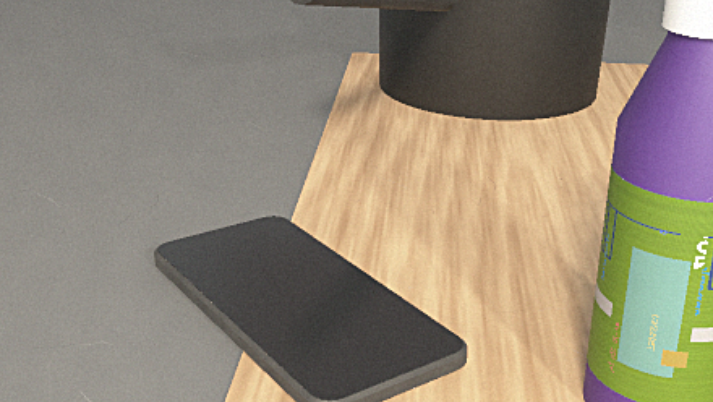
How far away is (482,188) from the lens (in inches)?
20.38

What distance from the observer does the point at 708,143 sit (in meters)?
0.273

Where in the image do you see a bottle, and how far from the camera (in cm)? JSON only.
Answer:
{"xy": [684, 221], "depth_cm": 28.3}

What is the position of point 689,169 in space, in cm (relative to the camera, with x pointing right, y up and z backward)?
(10.0, 1.0, -27.7)

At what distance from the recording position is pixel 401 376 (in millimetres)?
335

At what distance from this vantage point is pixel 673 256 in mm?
289

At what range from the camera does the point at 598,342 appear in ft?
1.054

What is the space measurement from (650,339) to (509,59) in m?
0.339

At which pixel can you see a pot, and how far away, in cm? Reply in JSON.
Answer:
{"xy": [477, 26], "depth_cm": 60.4}

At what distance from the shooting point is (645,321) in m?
0.301

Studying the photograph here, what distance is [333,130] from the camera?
23.75 inches

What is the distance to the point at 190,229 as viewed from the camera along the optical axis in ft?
1.529

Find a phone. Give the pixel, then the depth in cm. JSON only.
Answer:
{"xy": [310, 315], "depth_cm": 37.2}

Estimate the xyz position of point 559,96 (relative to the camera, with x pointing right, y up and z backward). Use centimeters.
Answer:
(14.0, 7.2, -63.3)
